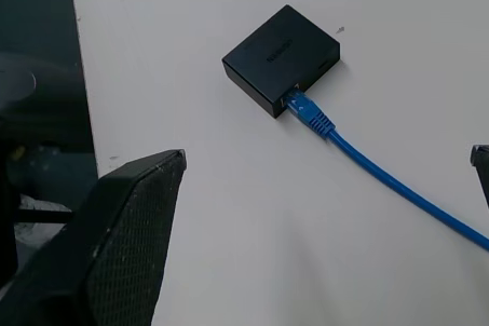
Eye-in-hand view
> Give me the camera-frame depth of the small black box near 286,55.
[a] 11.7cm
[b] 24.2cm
[b] 24.2cm
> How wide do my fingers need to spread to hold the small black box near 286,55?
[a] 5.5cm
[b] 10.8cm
[a] 5.5cm
